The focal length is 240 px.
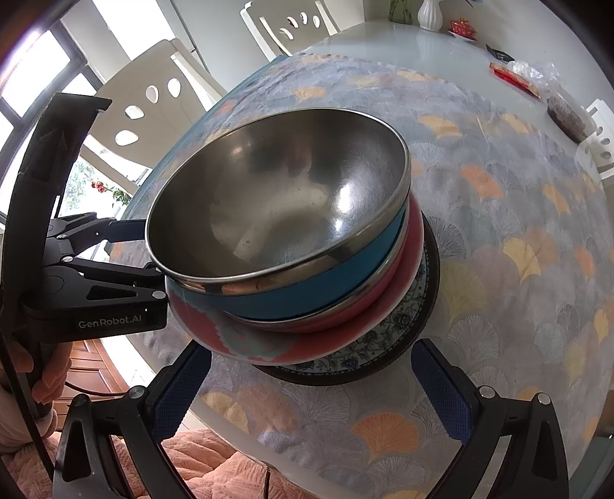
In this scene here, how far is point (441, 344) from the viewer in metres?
0.153

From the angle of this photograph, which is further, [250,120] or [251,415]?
[250,120]

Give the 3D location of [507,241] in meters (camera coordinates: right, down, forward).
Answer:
(0.195, -0.013, 0.173)

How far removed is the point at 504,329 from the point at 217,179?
249 mm

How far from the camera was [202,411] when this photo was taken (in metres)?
0.168

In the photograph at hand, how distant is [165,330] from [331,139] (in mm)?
228

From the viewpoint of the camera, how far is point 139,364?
1.053 meters

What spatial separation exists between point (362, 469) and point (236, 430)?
0.112 m

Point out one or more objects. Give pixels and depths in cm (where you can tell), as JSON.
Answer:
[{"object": "floral plate", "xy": [383, 339], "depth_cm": 14.5}, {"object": "red bowl", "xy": [345, 331]}]

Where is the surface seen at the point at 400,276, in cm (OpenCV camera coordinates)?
(4.2, 1.2, 10.3)

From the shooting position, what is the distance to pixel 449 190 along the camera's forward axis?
0.205 meters

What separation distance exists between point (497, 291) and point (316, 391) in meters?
0.176

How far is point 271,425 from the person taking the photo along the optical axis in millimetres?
155

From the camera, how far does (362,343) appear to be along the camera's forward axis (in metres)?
0.146

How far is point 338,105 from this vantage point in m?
0.281

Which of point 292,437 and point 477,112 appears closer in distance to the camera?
point 292,437

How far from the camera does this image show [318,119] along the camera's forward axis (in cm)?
12.5

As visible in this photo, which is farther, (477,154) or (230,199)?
(477,154)
